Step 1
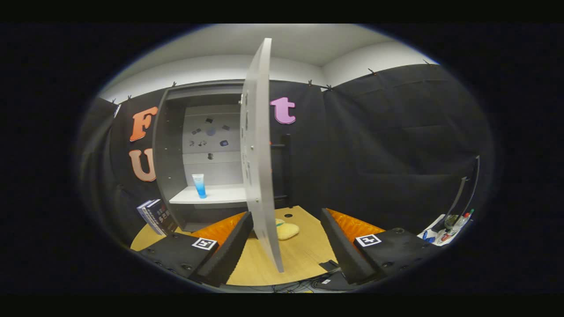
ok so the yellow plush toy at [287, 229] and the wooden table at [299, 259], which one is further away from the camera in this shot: The yellow plush toy.
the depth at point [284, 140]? Roughly 43.0 in.
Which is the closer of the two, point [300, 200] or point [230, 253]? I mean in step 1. Point [230, 253].
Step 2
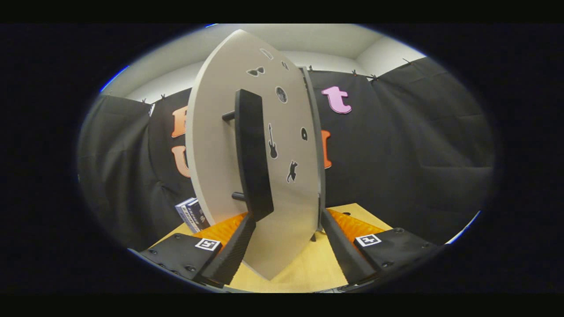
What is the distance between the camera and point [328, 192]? Roughly 39.3 in.
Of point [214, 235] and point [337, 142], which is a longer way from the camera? Point [337, 142].
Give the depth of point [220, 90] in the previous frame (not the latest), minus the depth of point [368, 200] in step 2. -16.2 in.
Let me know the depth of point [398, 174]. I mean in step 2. Roughly 34.3 in.
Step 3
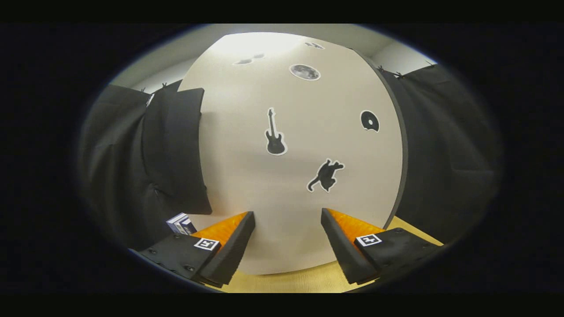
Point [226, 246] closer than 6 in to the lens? Yes.
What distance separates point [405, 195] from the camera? Roughly 29.8 in.
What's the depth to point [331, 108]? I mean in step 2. Roughly 36.5 in.
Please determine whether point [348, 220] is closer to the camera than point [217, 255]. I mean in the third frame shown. No.
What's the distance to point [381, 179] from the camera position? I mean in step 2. Roughly 37.7 in.
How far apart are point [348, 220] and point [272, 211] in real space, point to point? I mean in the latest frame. Roughly 3.5 in.
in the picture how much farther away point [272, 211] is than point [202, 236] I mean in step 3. Roughly 3.0 in.
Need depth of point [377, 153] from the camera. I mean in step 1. Roughly 34.5 in.
